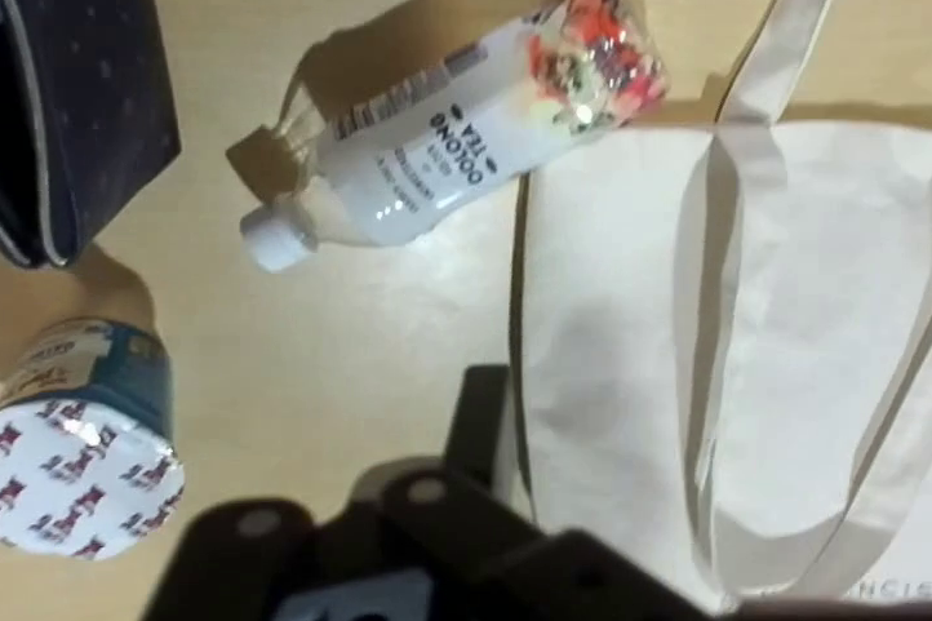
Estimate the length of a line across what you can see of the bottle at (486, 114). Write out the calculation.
Physical span ≈ 20.5 cm
Edge pixels: (241, 232), (645, 38)
Span in the image = √((645 − 241)² + (232 − 38)²) = 448 px
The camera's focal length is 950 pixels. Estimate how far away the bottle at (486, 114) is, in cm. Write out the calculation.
Depth = focal length × physical span ÷ span in the image = 950 × 20.5 ÷ 448 = 43.5 cm
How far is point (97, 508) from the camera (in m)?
0.446
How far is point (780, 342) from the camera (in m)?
0.570
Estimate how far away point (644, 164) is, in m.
0.503
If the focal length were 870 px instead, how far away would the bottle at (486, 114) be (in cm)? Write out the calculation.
Depth = focal length × physical span ÷ span in the image = 870 × 20.5 ÷ 448 = 39.8 cm
